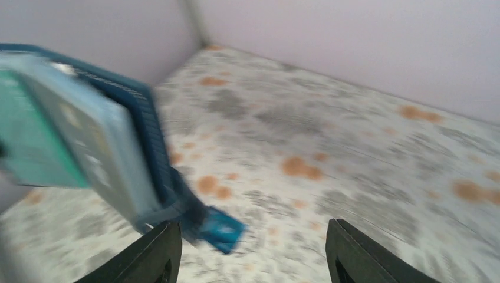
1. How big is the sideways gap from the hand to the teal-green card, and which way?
Looks like 13.7 centimeters to the left.
